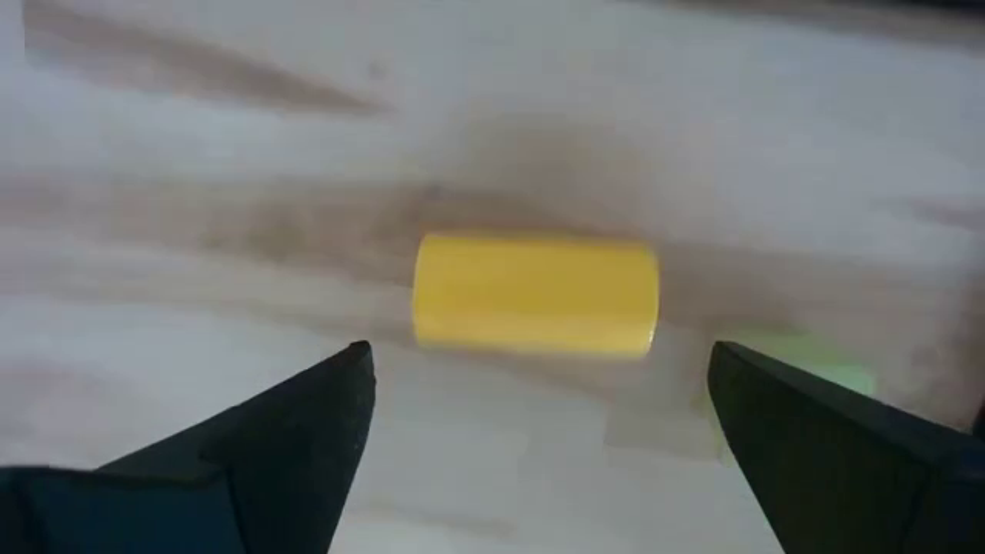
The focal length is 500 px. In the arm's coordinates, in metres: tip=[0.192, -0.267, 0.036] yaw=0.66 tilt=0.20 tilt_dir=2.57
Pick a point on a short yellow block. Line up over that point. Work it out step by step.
Short yellow block: at (536, 293)
Going straight down, the gripper lands at: (543, 343)
Offset right in the image ~ -0.002 m
Offset up in the image ~ 0.013 m
Image right, in the arm's axes = (cos(yaw), sin(yaw)) = (cos(0.66), sin(0.66)) = (0.790, 0.613)
Image up, in the arm's axes = (-sin(yaw), cos(yaw)) = (-0.613, 0.790)
Move = offset right * image right + offset up * image up = -0.002 * (0.790, 0.613) + 0.013 * (-0.613, 0.790) = (-0.010, 0.009) m
Target = tip + move = (0.192, -0.267) + (-0.010, 0.009) = (0.182, -0.258) m
Length of the move = sqrt((-0.010)**2 + 0.009**2) = 0.013 m
Lined up before moving (within 0.02 m)? 0.013 < 0.02, so yes
